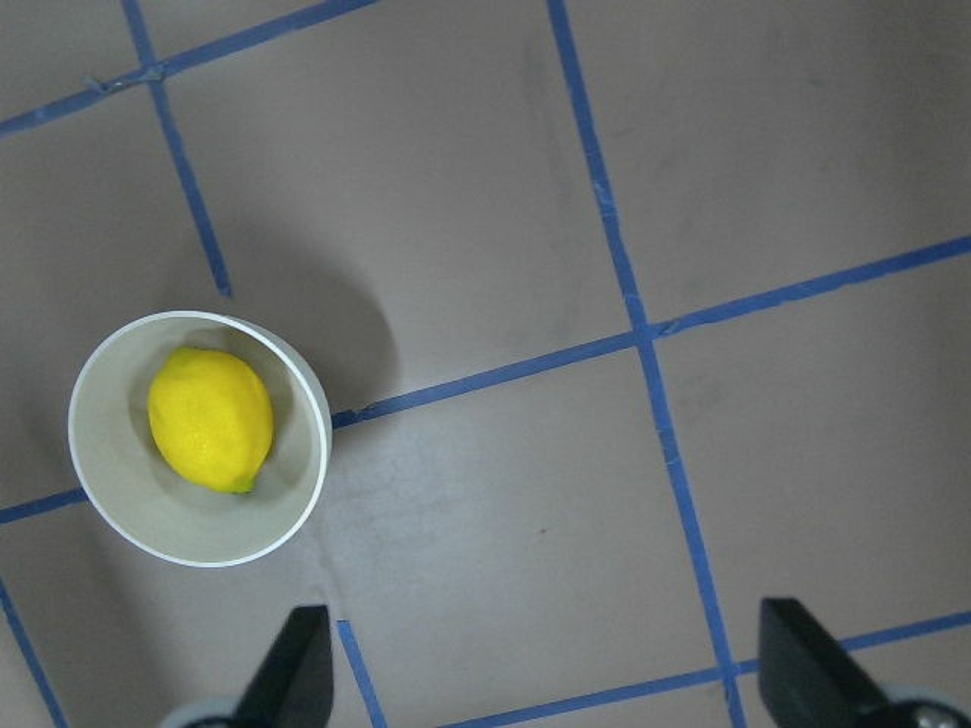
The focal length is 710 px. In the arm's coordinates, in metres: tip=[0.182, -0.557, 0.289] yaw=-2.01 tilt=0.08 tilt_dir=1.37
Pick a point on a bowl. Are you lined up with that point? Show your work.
Bowl: pixel (187, 524)
Where the gripper would land: (546, 394)
Gap right in the image ≈ -0.221 m
Gap up in the image ≈ -0.072 m
Image right, in the arm's axes = (cos(yaw), sin(yaw)) = (cos(-2.01), sin(-2.01)) = (-0.425, -0.905)
Image up, in the arm's axes = (-sin(yaw), cos(yaw)) = (0.905, -0.425)
Move = gap right × image right + gap up × image up = -0.221 × (-0.425, -0.905) + (-0.072) × (0.905, -0.425) = (0.029, 0.231) m
Target = tip + move = (0.182, -0.557) + (0.029, 0.231) = (0.211, -0.326) m
Distance to move = √(0.029² + 0.231²) = 0.233 m
Lined up (within 0.02 m)? 0.233 ≥ 0.02, so no
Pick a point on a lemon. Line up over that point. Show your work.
Lemon: pixel (210, 413)
Where the gripper would land: (546, 394)
Gap right in the image ≈ -0.192 m
Gap up in the image ≈ 0.002 m
Image right, in the arm's axes = (cos(yaw), sin(yaw)) = (cos(-2.01), sin(-2.01)) = (-0.425, -0.905)
Image up, in the arm's axes = (-sin(yaw), cos(yaw)) = (0.905, -0.425)
Move = gap right × image right + gap up × image up = -0.192 × (-0.425, -0.905) + 0.002 × (0.905, -0.425) = (0.083, 0.173) m
Target = tip + move = (0.182, -0.557) + (0.083, 0.173) = (0.265, -0.384) m
Distance to move = √(0.083² + 0.173²) = 0.192 m
Lined up to begin with (within 0.02 m)? 0.192 ≥ 0.02, so no
